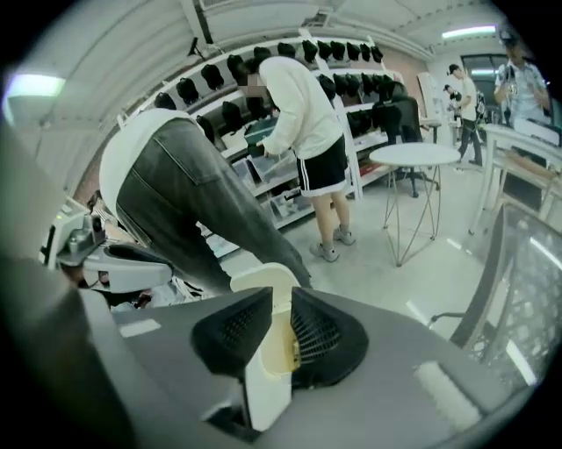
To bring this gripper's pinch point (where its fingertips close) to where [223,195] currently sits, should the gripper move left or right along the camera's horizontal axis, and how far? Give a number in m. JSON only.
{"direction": "left", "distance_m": 0.161}

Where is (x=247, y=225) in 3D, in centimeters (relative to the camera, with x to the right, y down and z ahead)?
(-12.1, 1.1, 43.1)

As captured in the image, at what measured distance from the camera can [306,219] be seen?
1557 millimetres

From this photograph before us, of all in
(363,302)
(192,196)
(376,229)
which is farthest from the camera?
(376,229)

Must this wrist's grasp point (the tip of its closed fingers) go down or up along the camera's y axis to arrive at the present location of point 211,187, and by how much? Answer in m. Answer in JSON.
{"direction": "up", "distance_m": 0.146}

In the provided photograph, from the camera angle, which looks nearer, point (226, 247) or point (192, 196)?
point (192, 196)

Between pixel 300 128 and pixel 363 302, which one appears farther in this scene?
pixel 363 302

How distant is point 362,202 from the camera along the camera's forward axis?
1392 mm

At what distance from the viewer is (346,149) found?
1.183 meters

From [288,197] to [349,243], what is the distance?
0.673 m

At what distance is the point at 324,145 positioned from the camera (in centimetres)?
56.7

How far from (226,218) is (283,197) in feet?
3.036

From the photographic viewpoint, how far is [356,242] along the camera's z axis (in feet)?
3.302

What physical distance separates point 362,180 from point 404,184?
23.03 inches

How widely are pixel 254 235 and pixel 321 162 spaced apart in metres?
0.486

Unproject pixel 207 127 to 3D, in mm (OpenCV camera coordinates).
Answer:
(-600, -756, 827)

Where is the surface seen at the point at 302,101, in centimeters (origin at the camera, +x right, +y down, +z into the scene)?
(8.1, -51.4, 43.7)

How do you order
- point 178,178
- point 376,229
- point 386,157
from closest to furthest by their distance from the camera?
point 178,178
point 386,157
point 376,229

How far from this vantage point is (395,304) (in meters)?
0.532

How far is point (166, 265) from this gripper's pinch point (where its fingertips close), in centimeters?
13.6

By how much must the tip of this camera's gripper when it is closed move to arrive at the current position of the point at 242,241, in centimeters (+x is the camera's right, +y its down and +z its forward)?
(-13.8, 1.5, 35.2)

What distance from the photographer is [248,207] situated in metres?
0.428

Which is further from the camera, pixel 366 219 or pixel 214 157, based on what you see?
pixel 366 219

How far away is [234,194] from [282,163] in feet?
2.825

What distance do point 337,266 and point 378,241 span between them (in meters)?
0.395

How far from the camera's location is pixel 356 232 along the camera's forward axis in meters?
1.085

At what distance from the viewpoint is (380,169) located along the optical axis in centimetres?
146.9
